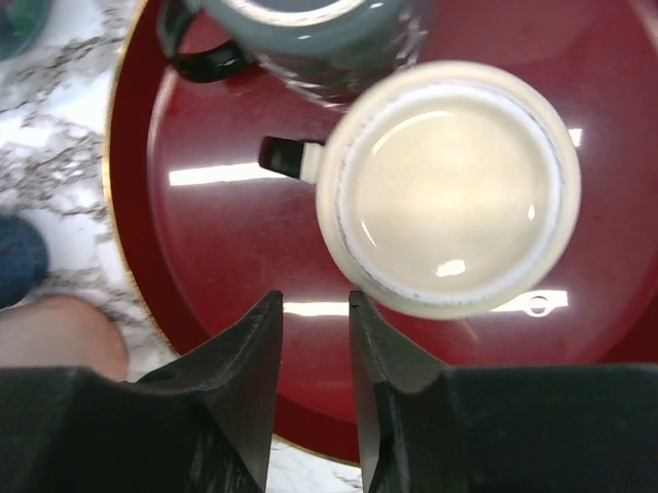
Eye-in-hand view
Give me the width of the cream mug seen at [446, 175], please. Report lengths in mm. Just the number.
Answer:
87
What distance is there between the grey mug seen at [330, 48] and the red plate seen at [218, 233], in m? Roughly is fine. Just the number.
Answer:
0.13
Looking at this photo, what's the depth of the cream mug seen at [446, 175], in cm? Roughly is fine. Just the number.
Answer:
14
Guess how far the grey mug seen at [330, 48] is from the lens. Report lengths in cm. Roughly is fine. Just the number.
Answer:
13
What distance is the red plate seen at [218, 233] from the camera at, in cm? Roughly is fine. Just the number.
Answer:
23
